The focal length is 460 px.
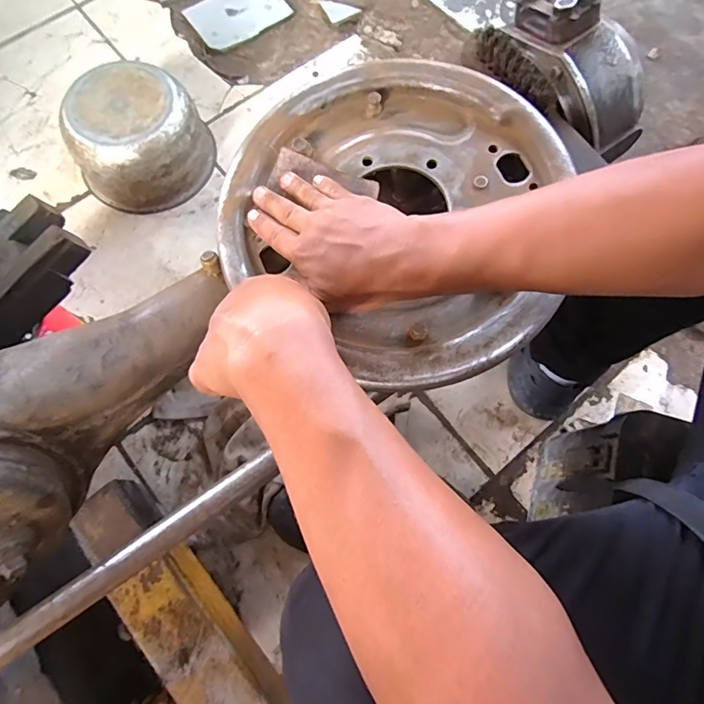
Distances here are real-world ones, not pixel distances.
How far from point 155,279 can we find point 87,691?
1.818 ft

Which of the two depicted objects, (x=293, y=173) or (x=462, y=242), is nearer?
(x=462, y=242)

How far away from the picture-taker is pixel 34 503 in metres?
0.360

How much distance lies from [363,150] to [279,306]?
0.247 meters

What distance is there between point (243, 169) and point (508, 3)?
879 millimetres

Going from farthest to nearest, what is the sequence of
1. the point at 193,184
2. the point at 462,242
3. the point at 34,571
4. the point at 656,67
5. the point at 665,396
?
the point at 656,67 > the point at 193,184 > the point at 665,396 > the point at 34,571 > the point at 462,242

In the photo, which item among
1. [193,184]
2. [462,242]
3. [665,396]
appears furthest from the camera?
[193,184]

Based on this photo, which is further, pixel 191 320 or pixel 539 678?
pixel 191 320

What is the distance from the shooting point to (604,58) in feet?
1.421

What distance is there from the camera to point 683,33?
920 mm

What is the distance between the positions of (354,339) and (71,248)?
0.388m

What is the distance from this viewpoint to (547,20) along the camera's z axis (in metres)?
0.420

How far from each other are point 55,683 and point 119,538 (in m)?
0.147

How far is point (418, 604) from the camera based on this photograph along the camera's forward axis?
0.570ft

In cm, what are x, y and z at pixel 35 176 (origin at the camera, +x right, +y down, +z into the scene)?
(-55.8, -30.9, 81.1)

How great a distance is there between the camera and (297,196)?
39.5 centimetres

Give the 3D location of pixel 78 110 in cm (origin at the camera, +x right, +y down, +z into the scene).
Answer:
(-41.4, -36.6, 69.7)

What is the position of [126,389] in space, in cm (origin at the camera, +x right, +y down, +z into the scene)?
(-19.1, 3.2, 38.9)

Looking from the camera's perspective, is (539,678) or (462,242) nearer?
(539,678)

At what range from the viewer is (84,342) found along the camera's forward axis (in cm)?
37.3

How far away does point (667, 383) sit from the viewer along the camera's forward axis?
2.390 feet

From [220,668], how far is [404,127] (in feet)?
1.822

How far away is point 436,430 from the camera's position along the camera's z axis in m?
0.707
